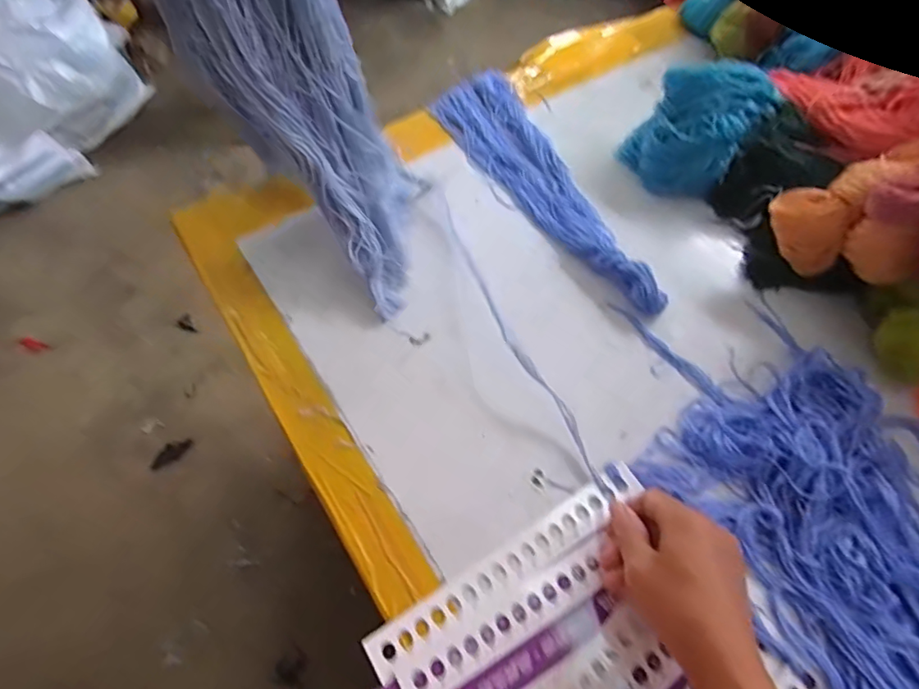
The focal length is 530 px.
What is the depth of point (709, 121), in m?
0.543
